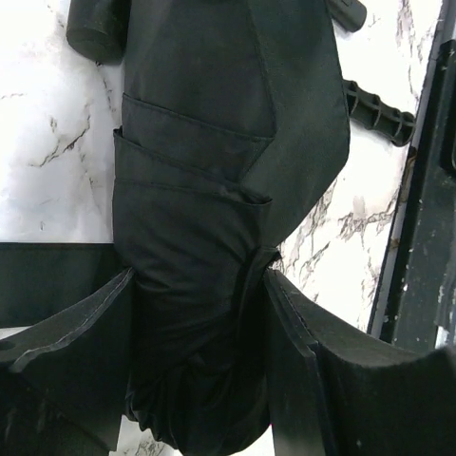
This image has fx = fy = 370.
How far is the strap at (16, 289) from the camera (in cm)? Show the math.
Physical size: about 2.8 cm
Edge pixels: (16, 243), (16, 326)
Apparent size = 326 - 243 = 83 px
Distance from the camera = focal length * physical size / apparent size = 370 * 2.8 / 83 = 12.5 cm
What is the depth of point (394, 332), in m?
0.231
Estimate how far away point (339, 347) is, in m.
0.073
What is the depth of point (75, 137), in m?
0.139
